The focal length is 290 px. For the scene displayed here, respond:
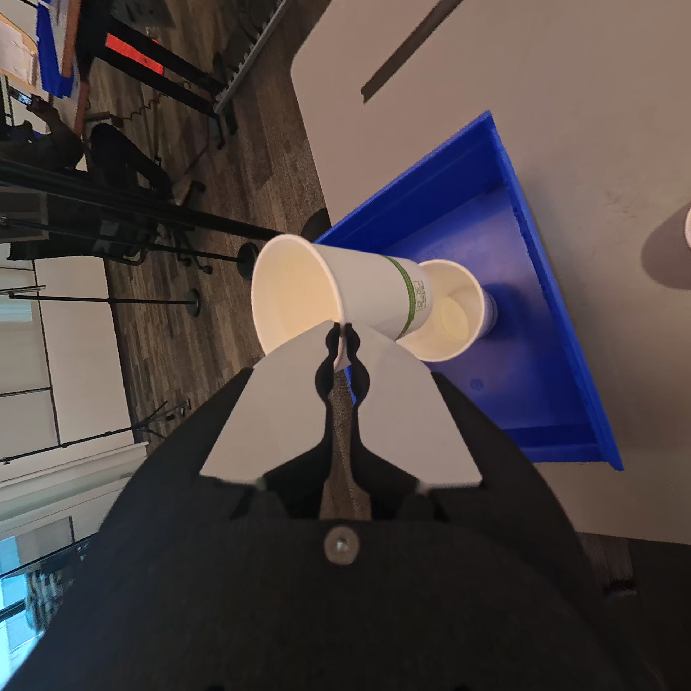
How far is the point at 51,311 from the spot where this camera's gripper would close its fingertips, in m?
5.071

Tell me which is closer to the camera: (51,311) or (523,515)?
(523,515)

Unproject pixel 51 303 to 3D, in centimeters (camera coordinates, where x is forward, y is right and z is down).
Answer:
(363.5, -368.5, -52.1)

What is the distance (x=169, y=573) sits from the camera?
4.5 cm

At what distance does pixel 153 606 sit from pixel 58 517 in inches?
181.95

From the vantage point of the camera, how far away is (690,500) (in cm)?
24.3

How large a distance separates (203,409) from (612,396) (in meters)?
0.345

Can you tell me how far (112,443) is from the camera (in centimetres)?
362.8

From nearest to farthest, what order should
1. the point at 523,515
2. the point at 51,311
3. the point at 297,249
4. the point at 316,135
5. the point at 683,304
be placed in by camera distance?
the point at 523,515, the point at 297,249, the point at 683,304, the point at 316,135, the point at 51,311

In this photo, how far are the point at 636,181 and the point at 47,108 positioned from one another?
2578 mm

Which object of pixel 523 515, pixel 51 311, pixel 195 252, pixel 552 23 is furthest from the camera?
pixel 51 311

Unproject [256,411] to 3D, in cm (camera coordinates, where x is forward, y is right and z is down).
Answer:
(7.9, -2.4, 1.8)

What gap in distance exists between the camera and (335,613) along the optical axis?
42 millimetres

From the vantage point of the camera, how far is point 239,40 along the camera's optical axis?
177.9 cm

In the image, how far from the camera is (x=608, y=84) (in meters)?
0.254

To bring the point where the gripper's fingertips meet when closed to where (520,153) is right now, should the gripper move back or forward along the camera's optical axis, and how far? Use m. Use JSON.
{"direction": "forward", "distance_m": 0.155}

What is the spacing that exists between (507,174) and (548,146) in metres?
0.114

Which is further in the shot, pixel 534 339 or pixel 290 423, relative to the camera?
pixel 534 339

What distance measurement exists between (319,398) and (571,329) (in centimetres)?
20.8

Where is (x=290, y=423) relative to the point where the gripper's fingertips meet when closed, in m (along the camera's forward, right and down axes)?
(-0.068, -0.013, 0.030)

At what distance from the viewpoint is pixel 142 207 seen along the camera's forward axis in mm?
819

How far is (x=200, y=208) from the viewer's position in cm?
227.8

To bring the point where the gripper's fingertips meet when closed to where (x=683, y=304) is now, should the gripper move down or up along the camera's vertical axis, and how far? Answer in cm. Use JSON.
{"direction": "up", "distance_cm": 2.4}

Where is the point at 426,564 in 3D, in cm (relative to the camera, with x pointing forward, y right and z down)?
(4.7, 1.3, 3.6)

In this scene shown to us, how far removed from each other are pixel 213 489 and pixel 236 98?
2507 mm

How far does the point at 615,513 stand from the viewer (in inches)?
10.78

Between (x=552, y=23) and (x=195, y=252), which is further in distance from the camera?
(x=195, y=252)
